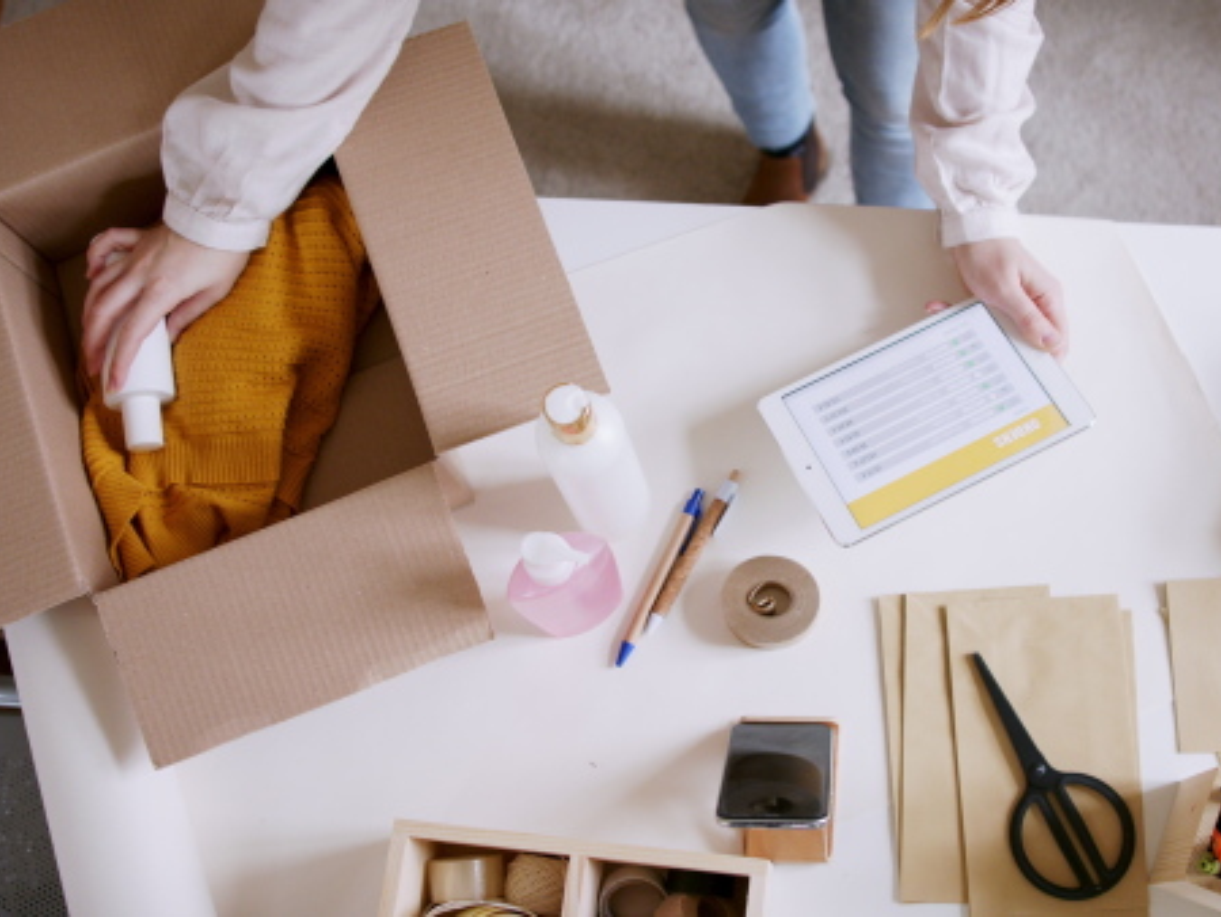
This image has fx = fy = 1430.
From where the picture was taken, the blue pen at <660, 573> is about 101.7cm away.
From the hand sanitizer bottle at <592, 462> to the point at <516, 788> it is 24.0cm.
The scissors sits 96.8cm from the camera.
The actual distance between the wooden pen at <693, 552> and the blue pen at <660, 573> is close to 2.8cm.
The distance between the lens and the wooden pen at <693, 552> is 101.5cm.
